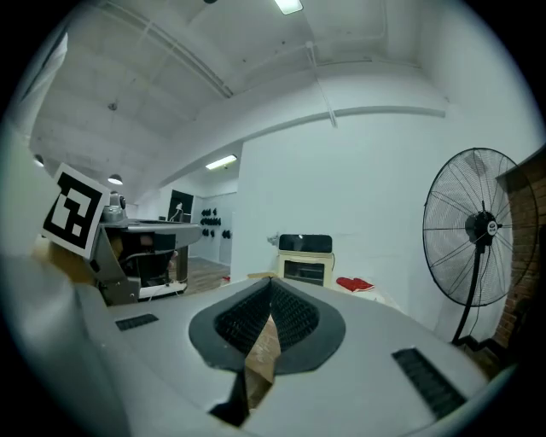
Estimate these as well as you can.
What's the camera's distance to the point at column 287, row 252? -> The range from the camera to the point at column 287, row 252 is 23.1 inches.
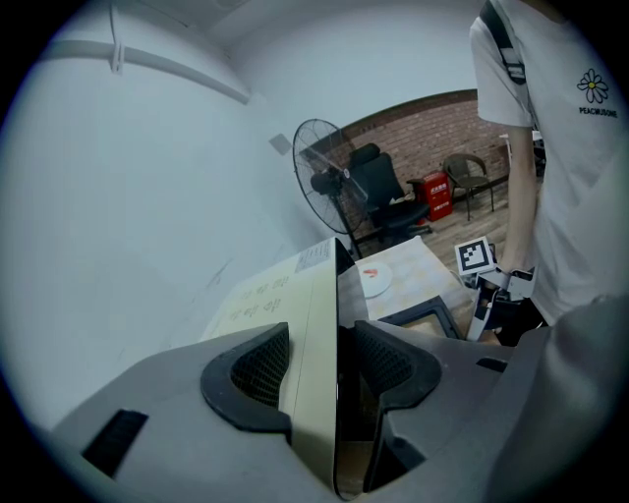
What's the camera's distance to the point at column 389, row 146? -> The range from the camera to the point at column 389, row 146 is 50.9 inches.
